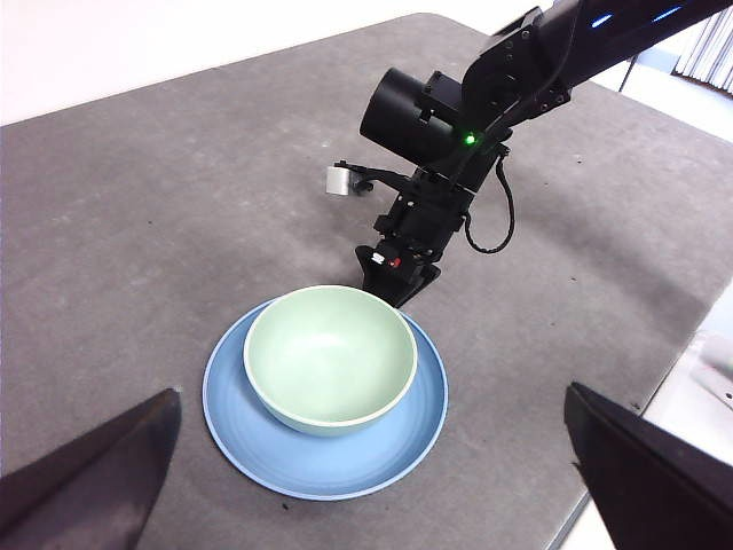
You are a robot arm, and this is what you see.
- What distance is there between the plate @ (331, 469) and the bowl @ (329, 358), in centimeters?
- About 10.1 cm.
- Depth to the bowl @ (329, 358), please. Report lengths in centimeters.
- About 47.1 cm.
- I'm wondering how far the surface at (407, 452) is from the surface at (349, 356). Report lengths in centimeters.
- About 10.0 cm.
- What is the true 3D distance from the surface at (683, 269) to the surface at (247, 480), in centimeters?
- About 53.7 cm.
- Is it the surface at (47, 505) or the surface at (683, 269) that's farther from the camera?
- The surface at (683, 269).
